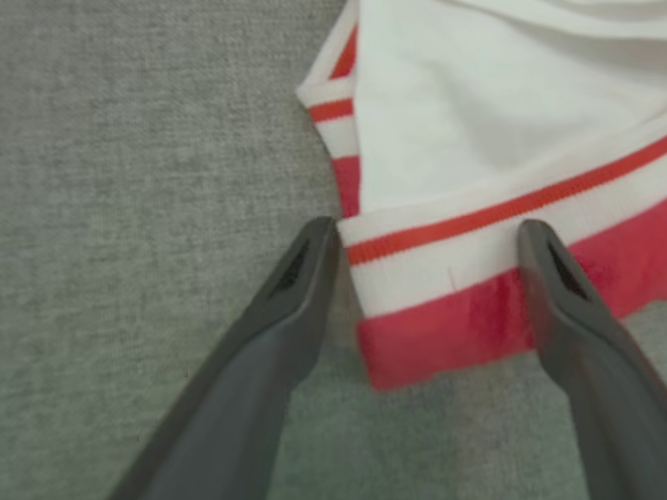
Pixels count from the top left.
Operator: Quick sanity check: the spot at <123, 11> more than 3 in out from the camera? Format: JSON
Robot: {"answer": true}
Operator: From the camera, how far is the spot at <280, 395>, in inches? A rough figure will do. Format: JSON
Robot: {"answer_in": 3}
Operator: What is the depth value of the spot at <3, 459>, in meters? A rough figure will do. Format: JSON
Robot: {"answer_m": 0.09}
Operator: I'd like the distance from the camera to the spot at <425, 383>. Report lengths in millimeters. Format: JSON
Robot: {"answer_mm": 98}
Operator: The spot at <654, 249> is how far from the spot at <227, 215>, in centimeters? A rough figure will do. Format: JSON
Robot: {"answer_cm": 9}
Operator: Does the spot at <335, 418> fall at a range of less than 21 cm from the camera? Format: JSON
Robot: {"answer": true}
